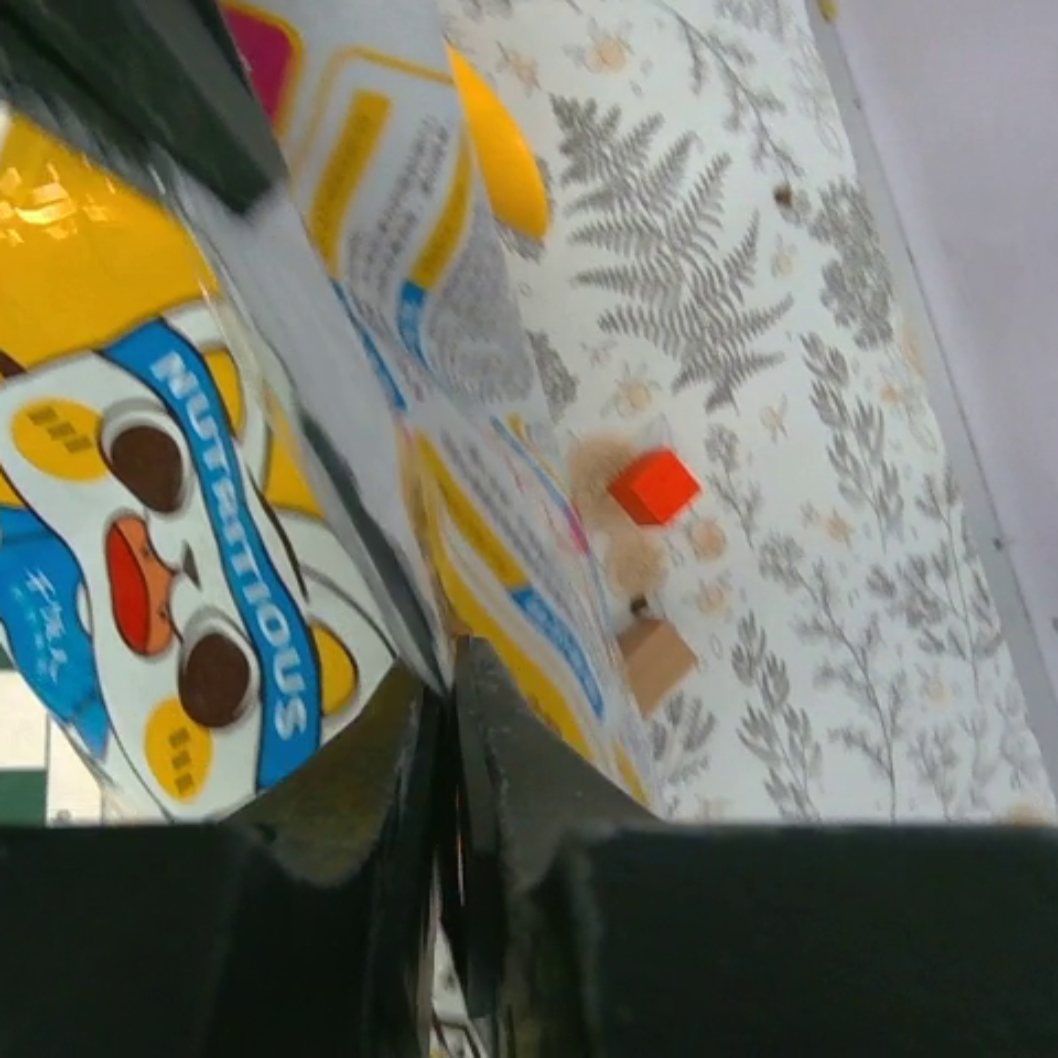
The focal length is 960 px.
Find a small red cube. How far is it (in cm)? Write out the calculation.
Position in the image: (657, 486)
Edge pixels: (629, 514), (682, 461)
Span in pixels = √((682 - 629)² + (514 - 461)²) = 75 px
Physical span ≈ 3.2 cm
Depth = focal length × physical span / span in pixels = 960 × 3.2 / 75 = 41.0 cm
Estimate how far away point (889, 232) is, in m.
0.465
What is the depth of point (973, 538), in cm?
47.8
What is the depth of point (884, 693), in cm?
46.2
